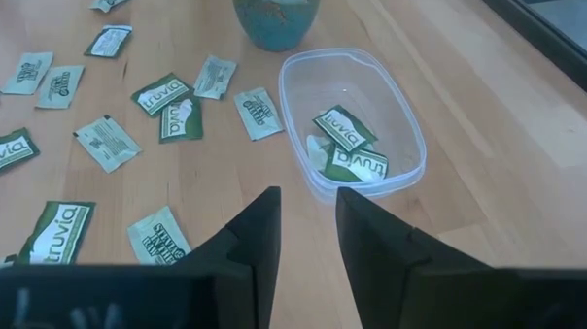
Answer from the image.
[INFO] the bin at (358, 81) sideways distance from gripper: Right 67 mm.
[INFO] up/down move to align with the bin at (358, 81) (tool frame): Up 13 mm.
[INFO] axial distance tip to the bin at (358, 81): 225 mm.
